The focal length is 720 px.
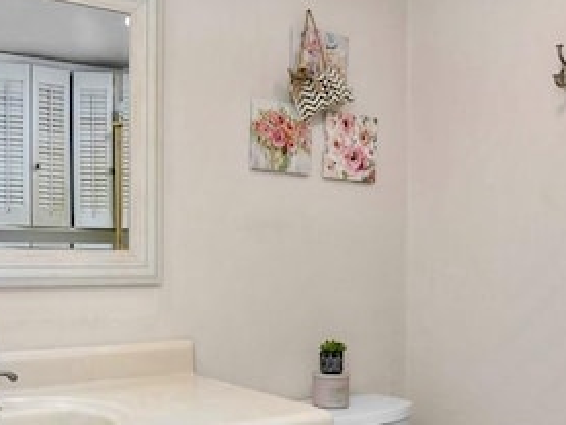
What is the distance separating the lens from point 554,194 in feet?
6.91

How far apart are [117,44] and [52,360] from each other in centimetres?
83

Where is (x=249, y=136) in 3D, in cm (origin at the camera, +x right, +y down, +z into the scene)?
(-10, -22, 211)

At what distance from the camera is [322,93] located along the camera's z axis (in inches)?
87.1

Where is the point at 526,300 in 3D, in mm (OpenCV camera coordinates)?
(696, 260, 2161)

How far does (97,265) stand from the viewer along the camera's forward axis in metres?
1.79

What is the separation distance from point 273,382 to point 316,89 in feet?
2.91

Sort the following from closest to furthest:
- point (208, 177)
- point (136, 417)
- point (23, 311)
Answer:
point (136, 417), point (23, 311), point (208, 177)

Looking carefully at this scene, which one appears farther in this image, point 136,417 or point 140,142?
point 140,142

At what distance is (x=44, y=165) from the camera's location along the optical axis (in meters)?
1.75

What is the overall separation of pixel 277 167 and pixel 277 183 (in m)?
0.05

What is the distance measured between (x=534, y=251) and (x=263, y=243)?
774 millimetres

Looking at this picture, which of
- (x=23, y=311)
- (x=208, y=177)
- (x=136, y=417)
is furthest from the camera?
(x=208, y=177)

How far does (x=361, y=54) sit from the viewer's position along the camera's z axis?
7.89ft

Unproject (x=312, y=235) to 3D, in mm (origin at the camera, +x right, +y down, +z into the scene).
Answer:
(86, 72, 2243)

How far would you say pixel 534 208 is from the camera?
2153 millimetres

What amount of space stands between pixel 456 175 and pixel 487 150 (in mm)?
131

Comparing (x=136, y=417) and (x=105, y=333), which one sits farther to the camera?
(x=105, y=333)

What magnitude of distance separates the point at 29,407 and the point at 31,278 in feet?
1.06

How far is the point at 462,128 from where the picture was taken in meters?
2.36

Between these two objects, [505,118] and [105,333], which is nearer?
[105,333]

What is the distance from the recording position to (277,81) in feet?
7.18

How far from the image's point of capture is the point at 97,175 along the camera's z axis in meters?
1.82
